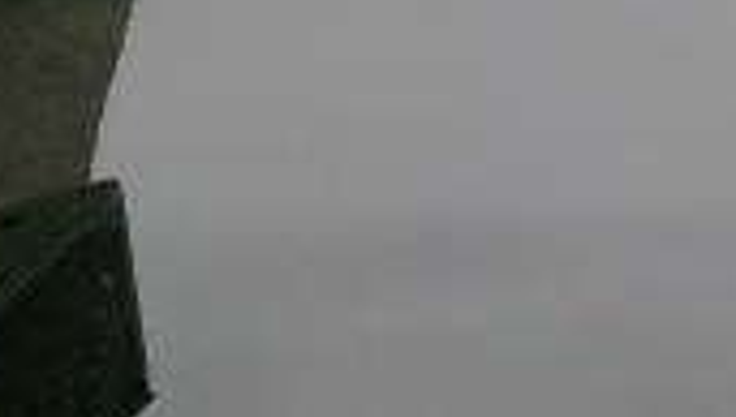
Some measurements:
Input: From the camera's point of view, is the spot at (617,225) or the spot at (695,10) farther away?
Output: the spot at (695,10)
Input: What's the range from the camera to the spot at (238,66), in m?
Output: 0.232 meters
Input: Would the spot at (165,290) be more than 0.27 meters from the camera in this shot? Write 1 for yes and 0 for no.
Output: 0
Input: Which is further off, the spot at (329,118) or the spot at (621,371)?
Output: the spot at (329,118)
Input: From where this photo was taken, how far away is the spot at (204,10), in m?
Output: 0.245 meters
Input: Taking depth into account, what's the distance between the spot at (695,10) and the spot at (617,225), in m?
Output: 0.073 meters
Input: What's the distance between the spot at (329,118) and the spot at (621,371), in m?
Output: 0.090 meters
